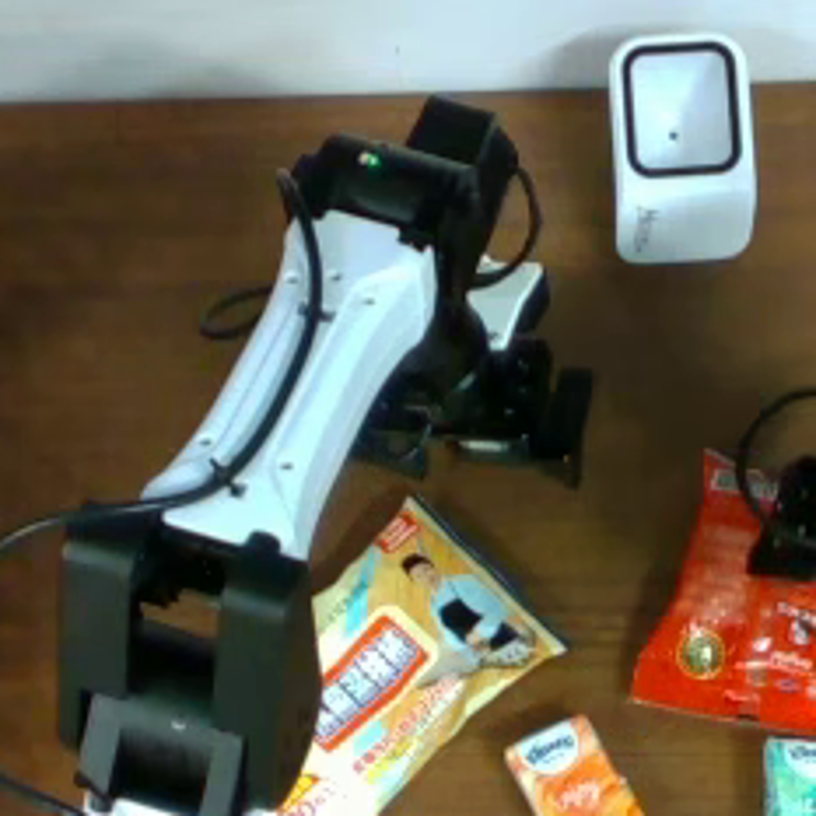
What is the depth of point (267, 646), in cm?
59.5
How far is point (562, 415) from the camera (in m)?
0.88
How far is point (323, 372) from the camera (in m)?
0.65
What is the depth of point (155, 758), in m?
0.64
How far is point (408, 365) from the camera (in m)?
0.81
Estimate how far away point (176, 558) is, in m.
0.62
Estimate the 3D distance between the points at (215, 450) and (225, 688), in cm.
9.4
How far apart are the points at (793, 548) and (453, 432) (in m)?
0.19
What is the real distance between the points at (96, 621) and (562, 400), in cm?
34.7
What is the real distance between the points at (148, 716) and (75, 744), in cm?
3.8
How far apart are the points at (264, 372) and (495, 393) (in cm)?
23.6
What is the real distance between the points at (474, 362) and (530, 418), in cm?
4.6
